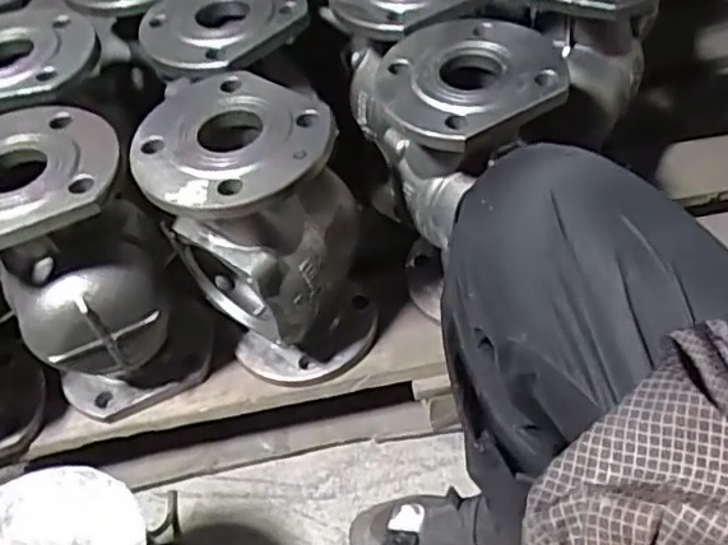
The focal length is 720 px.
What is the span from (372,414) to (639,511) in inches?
26.07

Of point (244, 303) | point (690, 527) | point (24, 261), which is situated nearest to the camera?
point (690, 527)

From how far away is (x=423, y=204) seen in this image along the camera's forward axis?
0.666 m

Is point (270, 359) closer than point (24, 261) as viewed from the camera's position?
No

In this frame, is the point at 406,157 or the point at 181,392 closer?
the point at 406,157

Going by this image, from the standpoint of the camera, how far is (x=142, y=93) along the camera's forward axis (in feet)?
2.724

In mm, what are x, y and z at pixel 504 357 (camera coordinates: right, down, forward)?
(87, 52, 435)

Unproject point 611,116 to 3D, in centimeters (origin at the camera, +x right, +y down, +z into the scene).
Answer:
(27.1, -17.1, 76.3)

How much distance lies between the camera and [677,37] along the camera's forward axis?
953 millimetres

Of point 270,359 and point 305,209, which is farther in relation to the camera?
point 270,359

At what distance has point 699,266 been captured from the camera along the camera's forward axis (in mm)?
407

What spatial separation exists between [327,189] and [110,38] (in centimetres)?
37.6

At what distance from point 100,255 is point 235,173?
16.3 centimetres

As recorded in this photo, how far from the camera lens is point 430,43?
24.08 inches

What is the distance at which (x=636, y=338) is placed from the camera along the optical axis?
0.376 meters

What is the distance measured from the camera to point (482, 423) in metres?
0.539

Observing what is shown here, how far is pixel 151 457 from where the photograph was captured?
33.18 inches

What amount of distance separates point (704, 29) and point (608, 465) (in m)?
0.959

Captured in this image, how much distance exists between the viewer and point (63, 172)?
0.568 meters

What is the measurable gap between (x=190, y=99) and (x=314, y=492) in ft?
1.491

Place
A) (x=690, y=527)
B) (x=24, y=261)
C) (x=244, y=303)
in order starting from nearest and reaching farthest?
(x=690, y=527) → (x=24, y=261) → (x=244, y=303)

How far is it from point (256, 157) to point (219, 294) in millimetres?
205

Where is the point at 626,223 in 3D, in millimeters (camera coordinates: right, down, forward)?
(147, -28, 390)
